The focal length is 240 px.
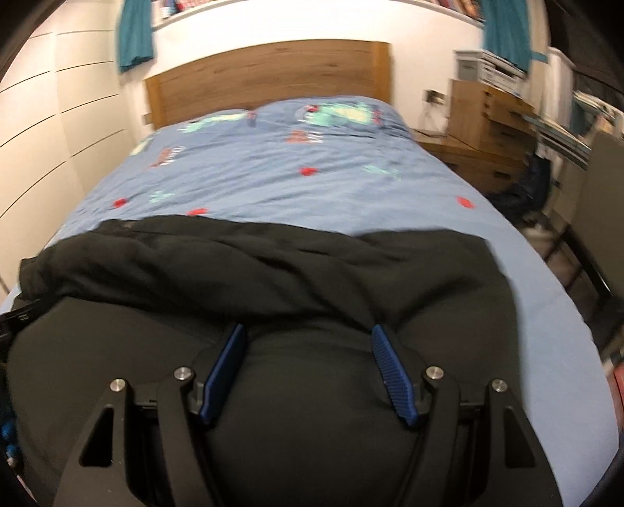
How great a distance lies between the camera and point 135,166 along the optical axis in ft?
2.410

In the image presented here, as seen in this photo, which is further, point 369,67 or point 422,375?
point 369,67

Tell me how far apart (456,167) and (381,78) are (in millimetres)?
684

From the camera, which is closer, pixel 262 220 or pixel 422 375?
pixel 422 375

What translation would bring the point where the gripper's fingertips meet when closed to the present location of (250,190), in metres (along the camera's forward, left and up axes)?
(0.330, 0.118, 0.183)

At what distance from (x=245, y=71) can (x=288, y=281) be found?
4.892ft

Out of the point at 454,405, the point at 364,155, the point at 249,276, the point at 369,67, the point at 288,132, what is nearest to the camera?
the point at 454,405

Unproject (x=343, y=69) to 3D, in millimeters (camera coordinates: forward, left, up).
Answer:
(1030, -201, 1114)

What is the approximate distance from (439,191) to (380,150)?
11.22 inches

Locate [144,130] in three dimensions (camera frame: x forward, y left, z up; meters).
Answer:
(1.258, 1.215, 0.987)

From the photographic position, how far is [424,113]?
1211 mm

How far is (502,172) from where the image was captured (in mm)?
1043

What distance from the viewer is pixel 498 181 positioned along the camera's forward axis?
3.561 ft

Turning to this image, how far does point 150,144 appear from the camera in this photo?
2.854ft

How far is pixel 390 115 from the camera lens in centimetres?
90.3

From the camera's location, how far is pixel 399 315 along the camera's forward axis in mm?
121

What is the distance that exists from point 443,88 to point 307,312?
5.752 feet

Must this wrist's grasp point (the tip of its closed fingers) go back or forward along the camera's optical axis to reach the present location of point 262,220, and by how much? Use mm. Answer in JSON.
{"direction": "forward", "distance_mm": 245}

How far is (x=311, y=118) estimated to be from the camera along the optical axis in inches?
34.08

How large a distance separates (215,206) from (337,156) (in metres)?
0.343

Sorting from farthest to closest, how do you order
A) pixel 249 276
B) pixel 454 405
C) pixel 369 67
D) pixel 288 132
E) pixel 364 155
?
pixel 369 67 > pixel 288 132 > pixel 364 155 > pixel 249 276 > pixel 454 405

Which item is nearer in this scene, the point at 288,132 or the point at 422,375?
the point at 422,375

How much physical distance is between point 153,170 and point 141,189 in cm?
16.0

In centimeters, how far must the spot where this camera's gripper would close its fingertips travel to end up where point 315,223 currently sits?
24.5

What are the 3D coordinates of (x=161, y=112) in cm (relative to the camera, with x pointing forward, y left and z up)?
(113.2, 97.7, 100.6)

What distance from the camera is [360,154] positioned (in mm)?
601

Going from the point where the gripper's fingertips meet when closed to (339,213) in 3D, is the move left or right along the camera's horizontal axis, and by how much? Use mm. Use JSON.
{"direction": "right", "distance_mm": 50}
